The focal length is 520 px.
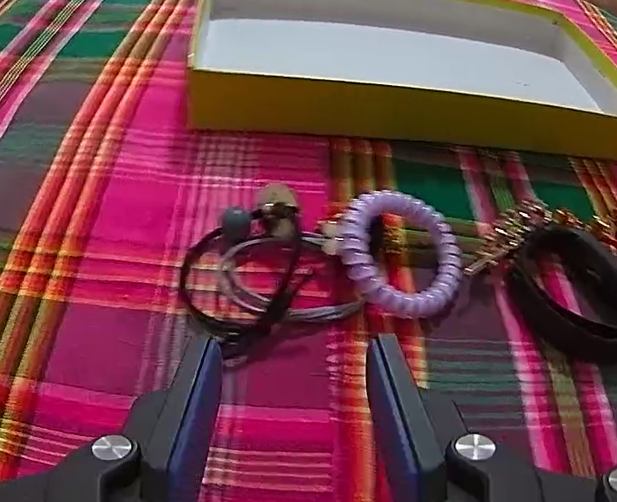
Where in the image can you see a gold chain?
(511, 228)

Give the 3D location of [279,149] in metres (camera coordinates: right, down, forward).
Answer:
(-0.013, -0.048, 0.240)

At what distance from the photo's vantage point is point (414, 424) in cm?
8.8

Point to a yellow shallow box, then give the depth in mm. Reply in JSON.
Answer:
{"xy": [412, 119], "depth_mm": 244}

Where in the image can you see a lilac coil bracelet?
(401, 253)

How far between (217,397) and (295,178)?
0.135 meters

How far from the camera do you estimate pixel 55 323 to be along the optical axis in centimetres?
16.5

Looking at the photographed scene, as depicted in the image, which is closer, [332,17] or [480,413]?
[480,413]

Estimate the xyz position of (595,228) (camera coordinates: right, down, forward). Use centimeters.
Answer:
(14.2, -0.9, 22.8)

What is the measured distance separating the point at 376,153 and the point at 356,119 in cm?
2.0

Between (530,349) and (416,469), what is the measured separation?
0.127 meters

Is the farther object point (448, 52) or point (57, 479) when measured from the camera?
point (448, 52)

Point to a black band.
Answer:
(577,294)

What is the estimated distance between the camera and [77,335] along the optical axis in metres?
0.165

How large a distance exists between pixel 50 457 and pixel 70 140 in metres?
0.151

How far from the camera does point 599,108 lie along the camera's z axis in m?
0.318

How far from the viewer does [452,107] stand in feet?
0.786

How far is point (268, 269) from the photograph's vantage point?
0.641ft

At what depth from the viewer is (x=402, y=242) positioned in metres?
0.213

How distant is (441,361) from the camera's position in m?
0.179

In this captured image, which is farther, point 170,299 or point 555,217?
point 555,217
